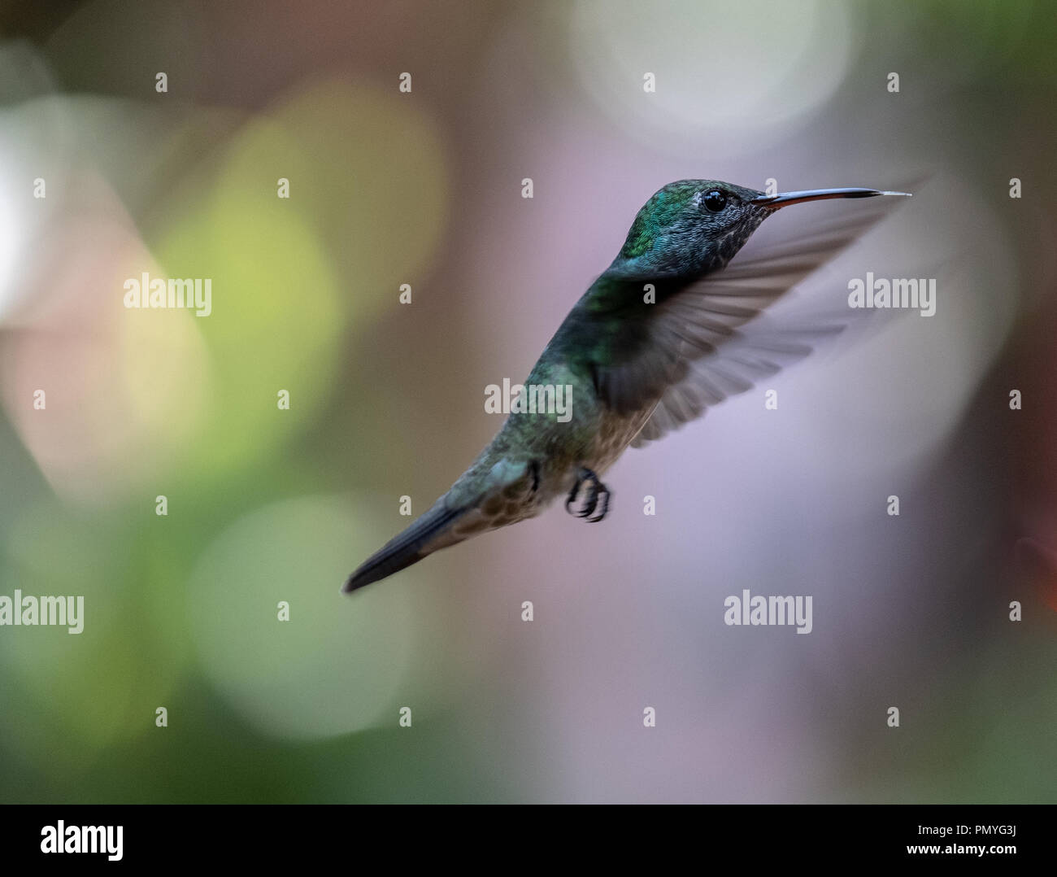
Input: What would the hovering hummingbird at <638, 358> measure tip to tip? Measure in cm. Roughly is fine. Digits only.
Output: 9
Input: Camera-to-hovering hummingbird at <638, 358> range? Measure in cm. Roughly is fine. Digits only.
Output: 18
